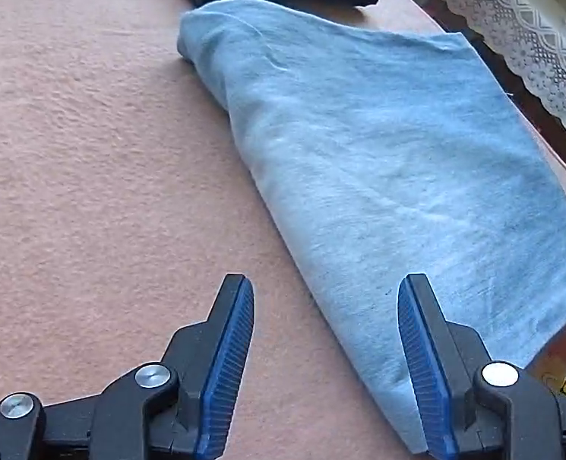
### Is the spot at pixel [166, 301] nearer the camera than the spot at pixel [488, 19], or is it the reverse?
the spot at pixel [166, 301]

### Say the depth of the spot at pixel [411, 210]. Use inches.
about 9.0 in

### Work out how far the spot at pixel [190, 347] is from the camera's viewpoint. Use inches.
about 3.5 in

### Give me the range from the camera to the spot at pixel [296, 29]. Use inches.
about 10.0 in

### What distance is the spot at pixel [90, 49] from the camera at (inches)?
about 9.1 in

### Camera-to-spot at pixel [564, 209] range (inches)?
about 11.5 in

### Estimate the distance that separates the spot at pixel [166, 301] and the spot at pixel [190, 347]. Use inches.
about 3.7 in

### Taking depth into account, what's the distance between the spot at pixel [488, 19] and the spot at pixel [411, 210] (inches)?
about 35.8 in

